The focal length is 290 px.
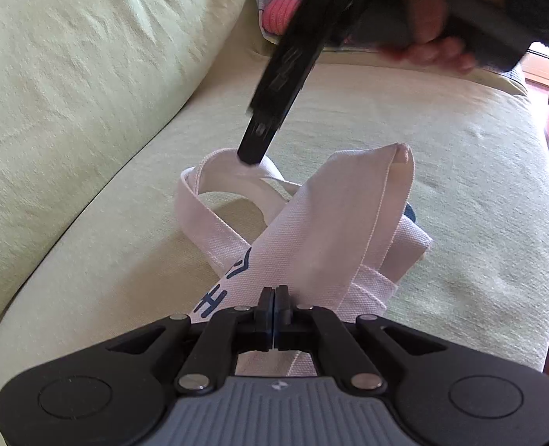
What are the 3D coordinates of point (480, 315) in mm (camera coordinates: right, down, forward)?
(150, 67, 167)

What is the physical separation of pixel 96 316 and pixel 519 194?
45.8cm

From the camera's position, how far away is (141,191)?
1.195 feet

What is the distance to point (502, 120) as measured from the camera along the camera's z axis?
29.5cm

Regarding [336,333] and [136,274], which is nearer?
[336,333]

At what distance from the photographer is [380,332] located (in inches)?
2.96

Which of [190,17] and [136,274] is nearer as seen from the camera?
[136,274]

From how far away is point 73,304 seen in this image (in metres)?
0.280

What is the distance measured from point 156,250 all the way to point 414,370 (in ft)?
0.904

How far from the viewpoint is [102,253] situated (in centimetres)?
31.1

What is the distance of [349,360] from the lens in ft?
0.203

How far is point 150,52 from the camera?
40.7cm

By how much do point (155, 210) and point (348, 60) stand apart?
1.459 feet

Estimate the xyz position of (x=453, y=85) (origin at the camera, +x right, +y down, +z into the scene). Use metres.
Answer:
(0.289, -0.226, 0.371)

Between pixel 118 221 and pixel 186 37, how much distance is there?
367 millimetres

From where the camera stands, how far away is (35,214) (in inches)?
12.19

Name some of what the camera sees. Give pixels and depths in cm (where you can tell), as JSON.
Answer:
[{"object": "sofa back cushion", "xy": [65, 51], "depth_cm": 28.5}, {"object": "shopping bag", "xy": [320, 223]}, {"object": "pale green sofa seat", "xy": [457, 160], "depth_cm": 26.5}]

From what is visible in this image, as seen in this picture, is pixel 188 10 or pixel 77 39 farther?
pixel 188 10
